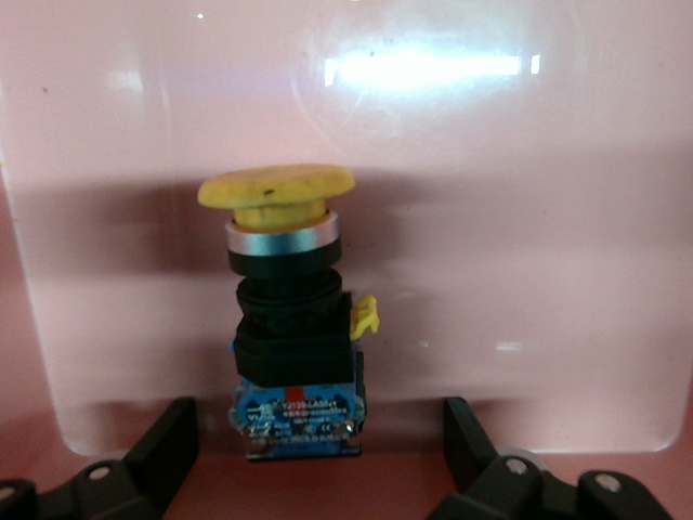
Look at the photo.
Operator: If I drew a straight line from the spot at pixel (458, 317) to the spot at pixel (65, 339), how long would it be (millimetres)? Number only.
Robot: 132
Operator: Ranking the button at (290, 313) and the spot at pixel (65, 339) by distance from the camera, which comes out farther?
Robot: spot at pixel (65, 339)
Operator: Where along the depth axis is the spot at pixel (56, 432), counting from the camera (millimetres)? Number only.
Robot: 150
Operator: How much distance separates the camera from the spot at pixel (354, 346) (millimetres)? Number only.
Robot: 125
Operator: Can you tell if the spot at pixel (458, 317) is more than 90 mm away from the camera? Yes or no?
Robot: yes
